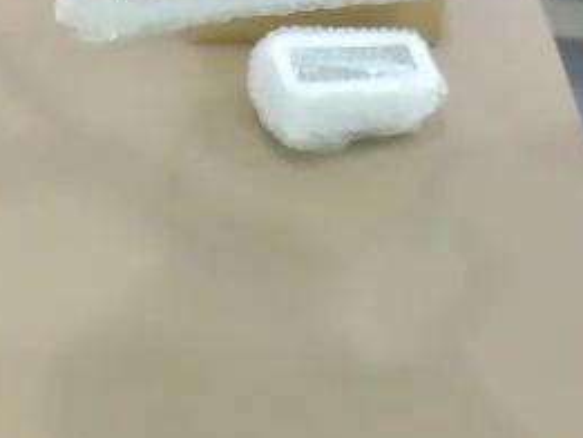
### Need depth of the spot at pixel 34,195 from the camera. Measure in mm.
655 millimetres

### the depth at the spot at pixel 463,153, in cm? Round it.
68 centimetres

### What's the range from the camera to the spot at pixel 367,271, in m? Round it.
0.60 metres

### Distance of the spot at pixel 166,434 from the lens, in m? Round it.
0.52 metres

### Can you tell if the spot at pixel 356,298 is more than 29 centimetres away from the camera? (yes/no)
Yes

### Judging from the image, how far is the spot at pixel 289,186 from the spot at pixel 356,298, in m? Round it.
0.12 metres

